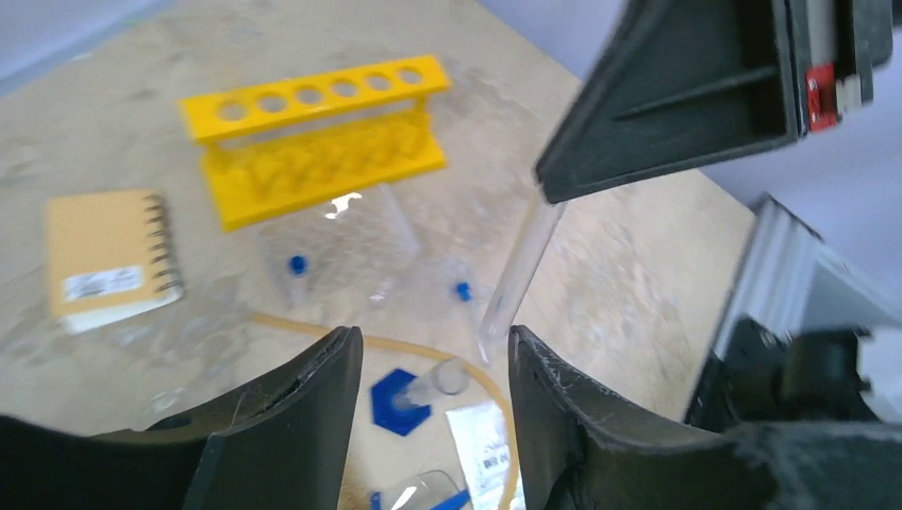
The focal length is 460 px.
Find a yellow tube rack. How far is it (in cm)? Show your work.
Pixel: (283, 174)
Edges: (201, 166), (428, 98)
Apparent size = sqrt((428 - 201)**2 + (166 - 98)**2) = 237 px
Physical size ~ 22.4 cm
Depth = focal length * physical size / apparent size = 460 * 22.4 / 237 = 43.5 cm
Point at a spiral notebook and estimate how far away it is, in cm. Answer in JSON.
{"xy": [114, 281], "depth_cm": 36.3}
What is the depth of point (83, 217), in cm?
37.4
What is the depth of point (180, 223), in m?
0.407
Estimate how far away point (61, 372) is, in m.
0.343
